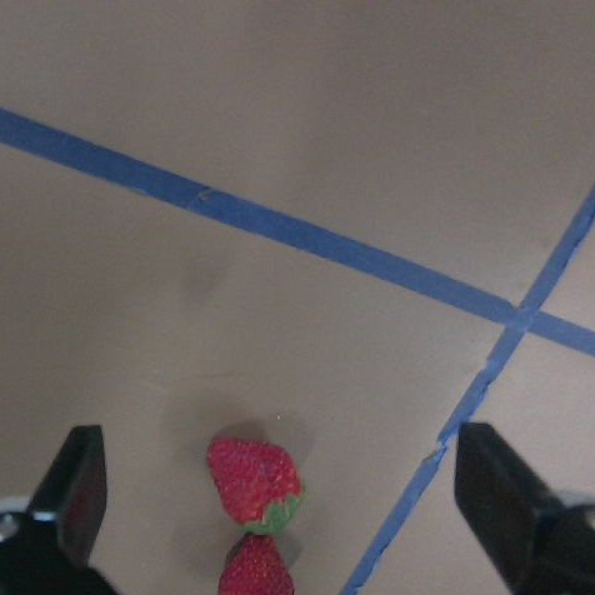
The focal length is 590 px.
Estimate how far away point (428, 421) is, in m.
0.244
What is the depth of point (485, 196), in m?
0.209
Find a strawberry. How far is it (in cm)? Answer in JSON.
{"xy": [260, 488], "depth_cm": 20.6}
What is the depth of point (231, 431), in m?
0.229
